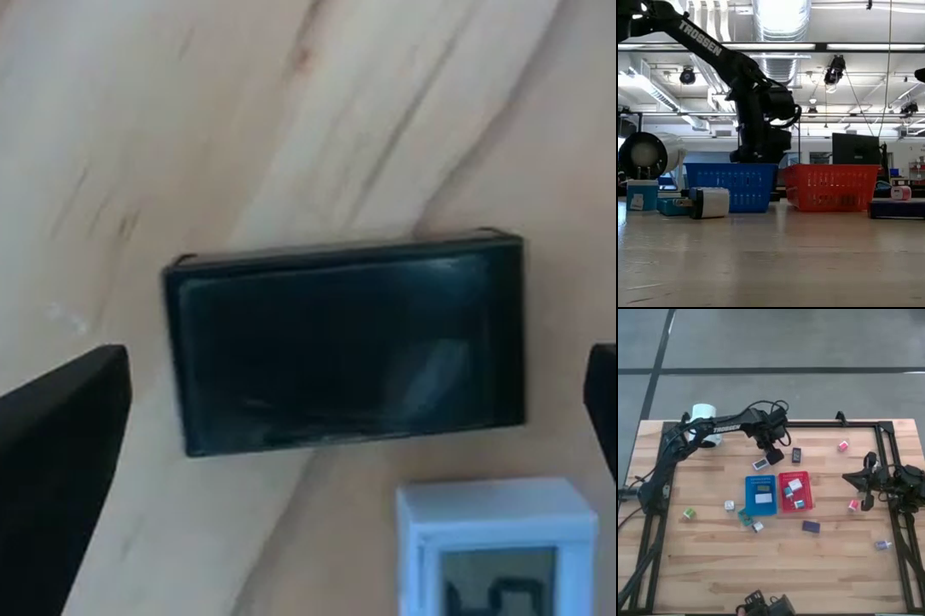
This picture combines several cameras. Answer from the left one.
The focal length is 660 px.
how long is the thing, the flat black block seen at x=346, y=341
6.0 cm
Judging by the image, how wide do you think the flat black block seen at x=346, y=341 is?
3.4 cm
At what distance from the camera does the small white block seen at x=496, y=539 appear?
11.7 cm
